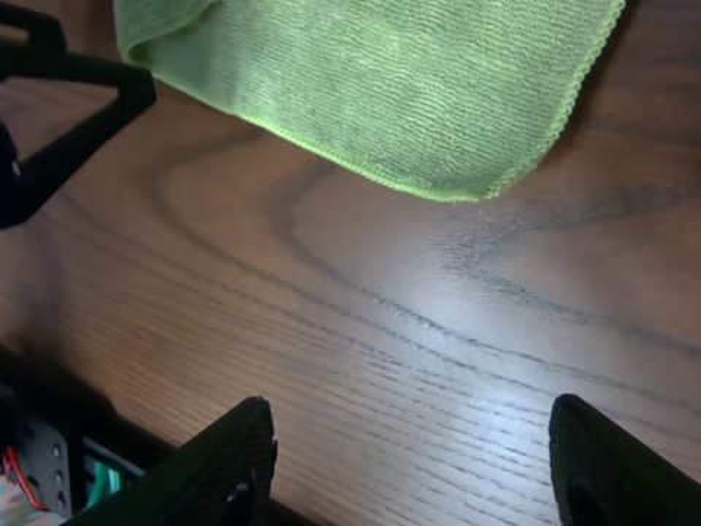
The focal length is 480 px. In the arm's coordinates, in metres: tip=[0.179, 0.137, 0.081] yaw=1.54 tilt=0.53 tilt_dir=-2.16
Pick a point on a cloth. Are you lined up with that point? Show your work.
Cloth: at (419, 88)
Spot straight below the gripper: (519, 319)
Error right in the image ≈ -0.041 m
Error up in the image ≈ 0.087 m
Image right, in the arm's axes = (cos(yaw), sin(yaw)) = (cos(1.54), sin(1.54)) = (0.031, 1.000)
Image up, in the arm's axes = (-sin(yaw), cos(yaw)) = (-1.000, 0.031)
Move = error right * image right + error up * image up = -0.041 * (0.031, 1.000) + 0.087 * (-1.000, 0.031) = (-0.088, -0.038) m
Target = tip + move = (0.179, 0.137) + (-0.088, -0.038) = (0.091, 0.099) m
Length of the move = sqrt((-0.088)^2 + (-0.038)^2) = 0.096 m
Lined up (within 0.02 m)? 0.096 >= 0.02, so no
